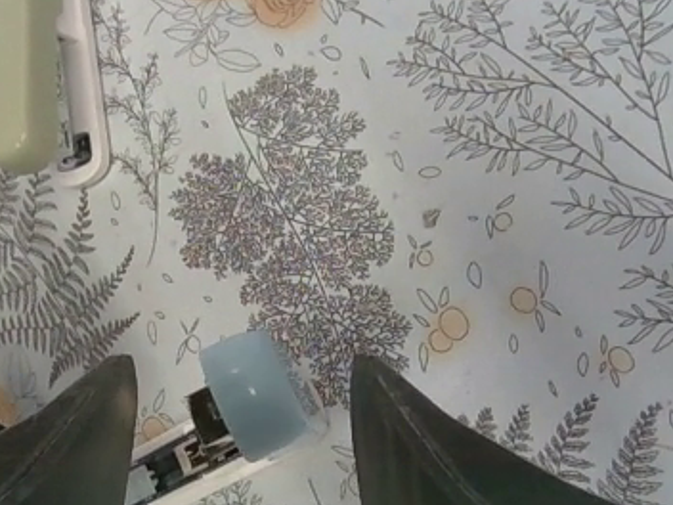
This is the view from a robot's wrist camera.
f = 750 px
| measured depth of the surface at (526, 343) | 25 centimeters |
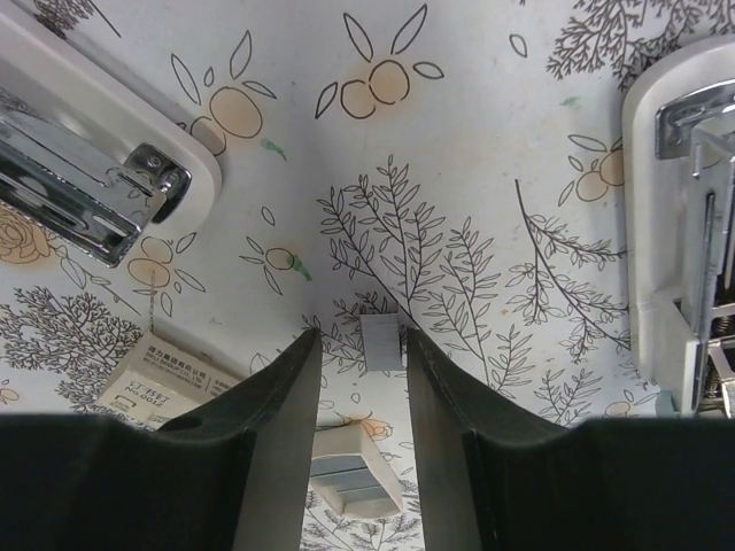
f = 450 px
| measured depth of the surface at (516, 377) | 16 centimeters |
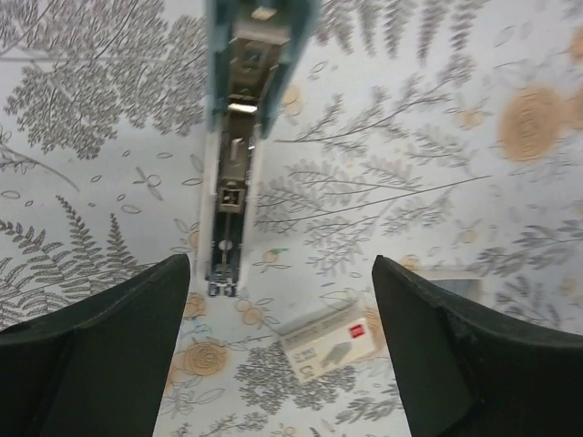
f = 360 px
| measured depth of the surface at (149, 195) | 20 centimeters |
